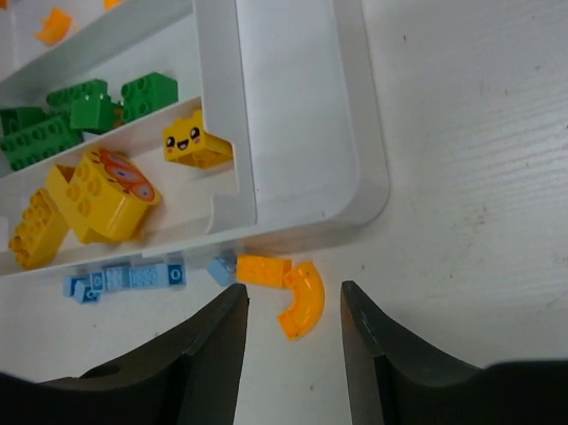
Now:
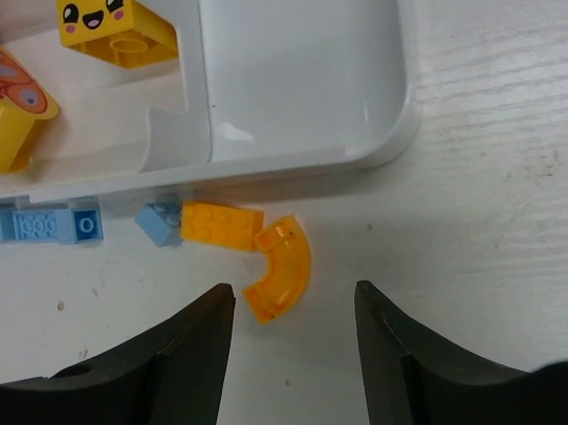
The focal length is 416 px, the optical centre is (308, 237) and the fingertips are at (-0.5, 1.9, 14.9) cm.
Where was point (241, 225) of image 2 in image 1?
[274, 269]
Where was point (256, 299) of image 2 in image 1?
[286, 323]
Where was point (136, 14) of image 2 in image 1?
[207, 139]
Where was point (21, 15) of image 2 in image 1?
[142, 141]
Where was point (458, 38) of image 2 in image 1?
[412, 134]
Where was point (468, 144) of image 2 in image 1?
[425, 205]
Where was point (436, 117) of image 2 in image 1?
[401, 188]
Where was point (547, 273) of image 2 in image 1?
[488, 295]
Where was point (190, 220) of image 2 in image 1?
[241, 267]
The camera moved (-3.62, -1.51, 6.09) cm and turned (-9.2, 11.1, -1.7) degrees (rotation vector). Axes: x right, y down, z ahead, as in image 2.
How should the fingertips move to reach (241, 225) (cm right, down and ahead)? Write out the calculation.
Same point in image 1: (274, 269)
Lens distortion: small
Without the rotation = (274, 269) rotated by (9.2, -11.1, 1.7) degrees = (190, 200)
Disparity in x = 190 - 241 = -51 px
Pixels from centre = 190 - 308 = -118 px
Depth = (focal length * move right - pixels from centre * move ahead) / disparity = (416 * (-3.62) - (-118) * 6.09) / (-51) = (-1505.92 - (-718.62)) / (-51) = -787.3 / (-51) = 15.4 cm
Right of the camera = (x - centre x) * depth / focal length = (241 - 308) * 15.4 / 416 = -2.5 cm
Down from the camera = (y - centre y) * depth / focal length = (225 - 237) * 15.4 / 416 = -0.4 cm
Offset = (right, down, depth) - fingertips = (-2.5, -0.4, 15.4) - (-0.5, 1.9, 14.9) = (-2.0, -2.3, 0.5) cm
If I closed now, would that point be between the fingertips? no
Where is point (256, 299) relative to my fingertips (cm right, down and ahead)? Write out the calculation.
Same point in image 1: (286, 323)
Lens distortion: small
Without the rotation = (286, 323) rotated by (9.2, -11.1, 1.7) degrees = (203, 254)
Disparity in x = 203 - 256 = -53 px
Pixels from centre = 203 - 308 = -105 px
Depth = (focal length * move right - pixels from centre * move ahead) / disparity = (416 * (-3.62) - (-105) * 6.09) / (-53) = (-1505.92 - (-639.45)) / (-53) = -866.47 / (-53) = 16.3 cm
Right of the camera = (x - centre x) * depth / focal length = (256 - 308) * 16.3 / 416 = -2.0 cm
Down from the camera = (y - centre y) * depth / focal length = (299 - 237) * 16.3 / 416 = 2.4 cm
Offset = (right, down, depth) - fingertips = (-2.0, 2.4, 16.3) - (-0.5, 1.9, 14.9) = (-1.5, 0.5, 1.4) cm
If I closed now, would that point be between the fingertips? maybe
